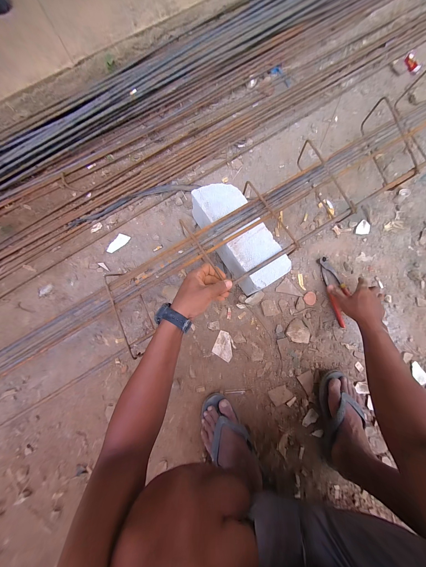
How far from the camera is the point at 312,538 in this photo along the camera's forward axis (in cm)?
34.5

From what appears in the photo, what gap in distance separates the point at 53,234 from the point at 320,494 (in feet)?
3.611

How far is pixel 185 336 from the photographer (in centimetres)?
59.5

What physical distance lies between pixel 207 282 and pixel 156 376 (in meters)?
0.205

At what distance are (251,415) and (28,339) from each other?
0.588 m

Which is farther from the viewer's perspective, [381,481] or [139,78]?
[139,78]

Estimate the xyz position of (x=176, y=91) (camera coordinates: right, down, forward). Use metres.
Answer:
(-0.131, -0.694, 0.703)

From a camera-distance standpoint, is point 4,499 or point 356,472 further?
point 4,499

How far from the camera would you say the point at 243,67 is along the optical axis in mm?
711

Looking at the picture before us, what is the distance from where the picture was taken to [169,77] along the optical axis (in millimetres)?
686

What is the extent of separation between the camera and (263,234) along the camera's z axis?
43.9 centimetres

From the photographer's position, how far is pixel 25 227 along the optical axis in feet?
2.156

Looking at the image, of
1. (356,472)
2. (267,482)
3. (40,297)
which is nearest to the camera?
(356,472)

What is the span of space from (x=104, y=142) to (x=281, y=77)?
699mm

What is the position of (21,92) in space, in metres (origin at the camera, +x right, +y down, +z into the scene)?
(-0.654, -0.654, 0.664)

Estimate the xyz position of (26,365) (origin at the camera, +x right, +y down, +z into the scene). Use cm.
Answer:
(-56.6, 25.0, 59.2)

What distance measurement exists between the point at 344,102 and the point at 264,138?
0.324 m

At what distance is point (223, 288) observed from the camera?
15.77 inches

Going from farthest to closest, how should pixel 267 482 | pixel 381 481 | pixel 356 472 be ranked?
pixel 267 482 → pixel 356 472 → pixel 381 481

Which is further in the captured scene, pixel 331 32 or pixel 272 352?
pixel 331 32

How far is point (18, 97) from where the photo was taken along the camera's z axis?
26.56 inches

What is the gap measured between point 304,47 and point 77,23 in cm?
84.2

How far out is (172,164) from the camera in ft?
2.250
